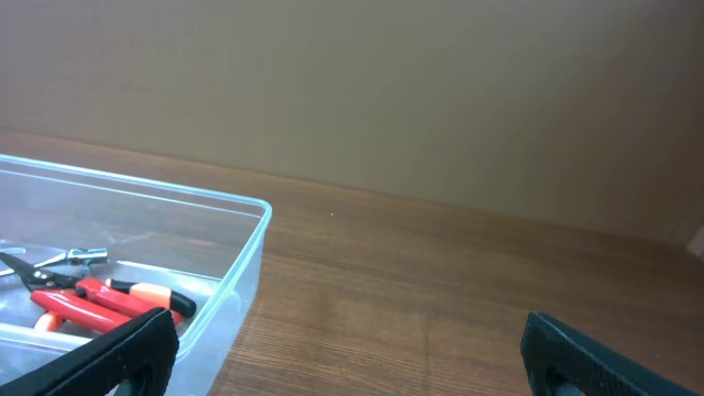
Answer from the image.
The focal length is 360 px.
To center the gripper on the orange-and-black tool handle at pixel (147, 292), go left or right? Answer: Left.
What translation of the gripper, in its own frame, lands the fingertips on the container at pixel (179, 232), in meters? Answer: 0.175 m left; 0.113 m down; 0.243 m forward.
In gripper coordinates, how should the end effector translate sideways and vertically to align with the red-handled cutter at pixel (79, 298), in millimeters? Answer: 218 mm left; 122 mm down.
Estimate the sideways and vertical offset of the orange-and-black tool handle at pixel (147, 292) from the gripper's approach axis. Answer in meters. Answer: 0.182 m left; 0.139 m down.
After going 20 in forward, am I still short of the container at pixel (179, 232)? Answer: No.
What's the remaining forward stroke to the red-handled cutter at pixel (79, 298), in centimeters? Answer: Approximately 15.2 cm.
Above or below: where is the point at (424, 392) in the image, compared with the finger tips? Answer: Below.
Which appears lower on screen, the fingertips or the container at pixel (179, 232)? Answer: The fingertips.
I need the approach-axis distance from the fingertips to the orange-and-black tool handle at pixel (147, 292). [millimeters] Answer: Approximately 182 mm.
